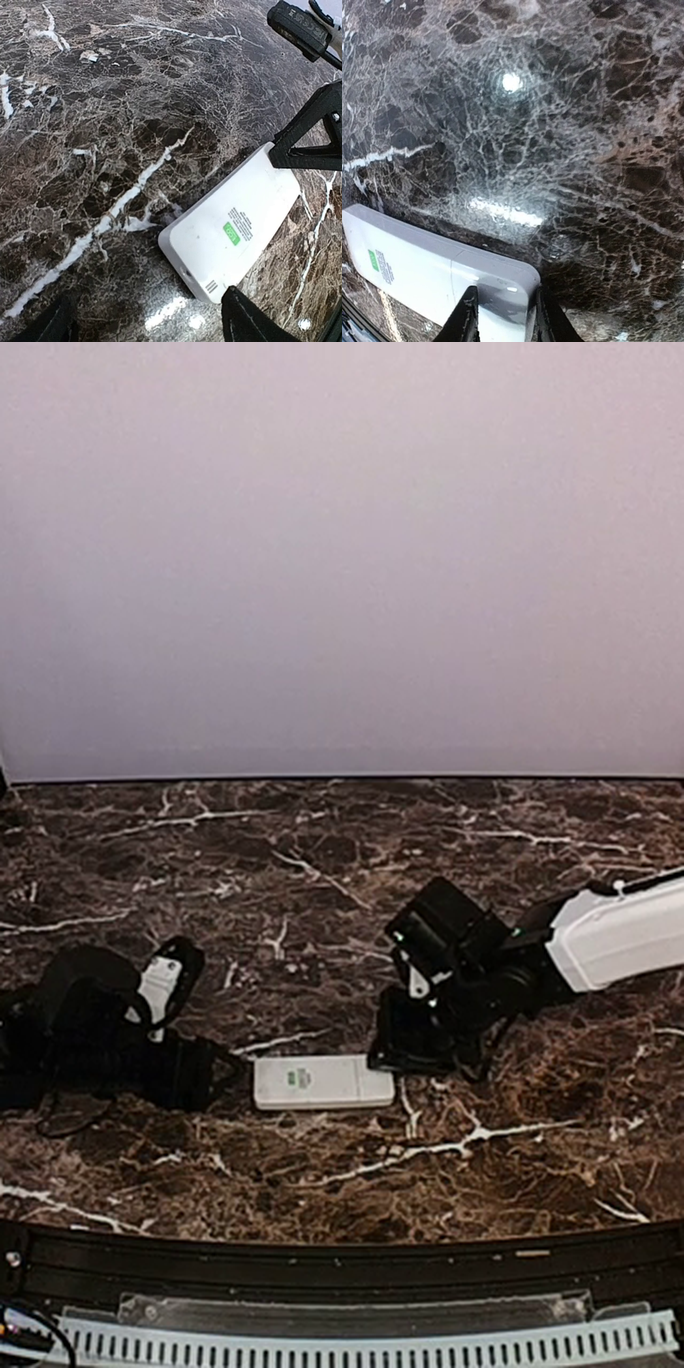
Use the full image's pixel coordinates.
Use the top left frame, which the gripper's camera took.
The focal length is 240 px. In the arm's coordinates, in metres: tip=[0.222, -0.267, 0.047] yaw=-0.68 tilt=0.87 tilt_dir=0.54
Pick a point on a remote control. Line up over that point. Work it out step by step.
Remote control: pixel (229, 228)
Where the gripper would land: (125, 292)
Offset right in the image ≈ 0.060 m
Offset up in the image ≈ 0.036 m
Image right, in the arm's axes = (cos(yaw), sin(yaw)) = (cos(-0.68), sin(-0.68)) = (0.778, -0.629)
Image up, in the arm's axes = (-sin(yaw), cos(yaw)) = (0.629, 0.778)
Move = offset right × image right + offset up × image up = 0.060 × (0.778, -0.629) + 0.036 × (0.629, 0.778) = (0.069, -0.010) m
New position = tip + move = (0.222, -0.267) + (0.069, -0.010) = (0.291, -0.277) m
Distance to move = √(0.069² + (-0.010)²) = 0.070 m
Lined up before the move (within 0.02 m)? 0.070 ≥ 0.02, so no
